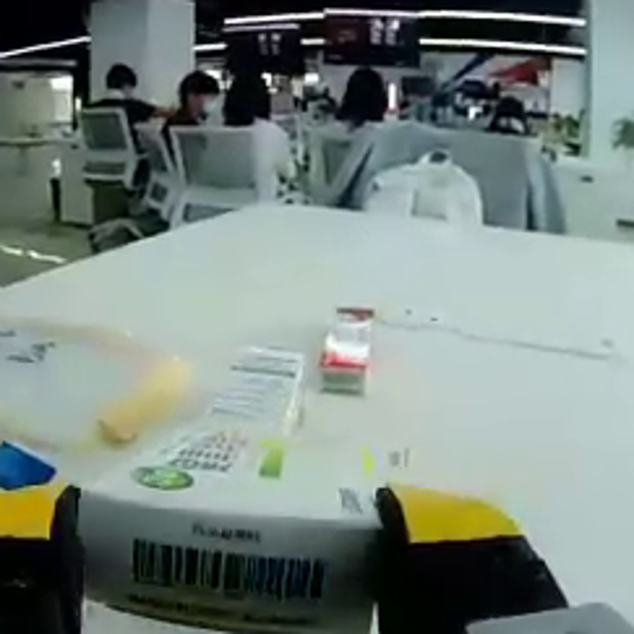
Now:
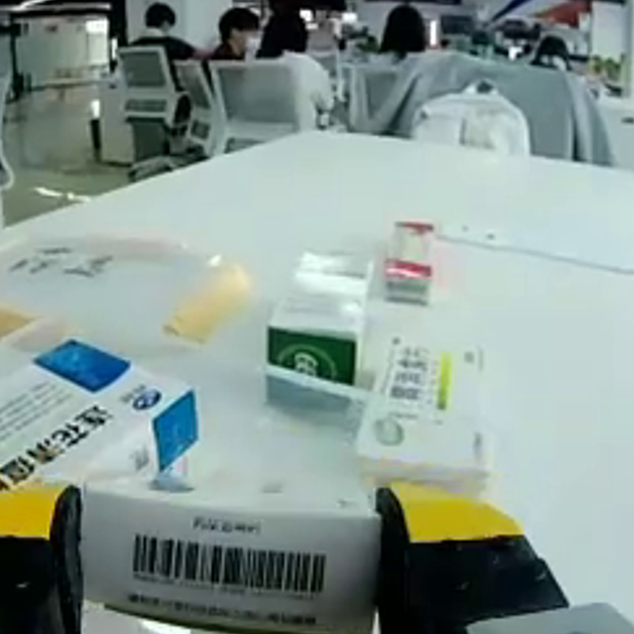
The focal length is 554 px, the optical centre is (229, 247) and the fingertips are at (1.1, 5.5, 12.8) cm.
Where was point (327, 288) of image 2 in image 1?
[262, 380]
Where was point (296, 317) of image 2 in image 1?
[229, 411]
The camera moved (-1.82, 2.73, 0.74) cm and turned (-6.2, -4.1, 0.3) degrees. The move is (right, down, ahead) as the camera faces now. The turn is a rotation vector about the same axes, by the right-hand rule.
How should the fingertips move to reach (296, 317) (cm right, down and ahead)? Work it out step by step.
In image 1: (229, 411)
Lens distortion: too large to triangulate
Estimated depth ≈ 30.2 cm
Right of the camera = (x - centre x) · depth / focal length = (296 - 229) · 30.2 / 554 = 3.7 cm
Down from the camera = (y - centre y) · depth / focal length = (317 - 247) · 30.2 / 554 = 3.8 cm
From the fingertips = (right, down, depth) - fingertips = (3.7, 3.8, 30.2) - (1.1, 5.5, 12.8) = (2.6, -1.7, 17.4) cm
Between the fingers? no
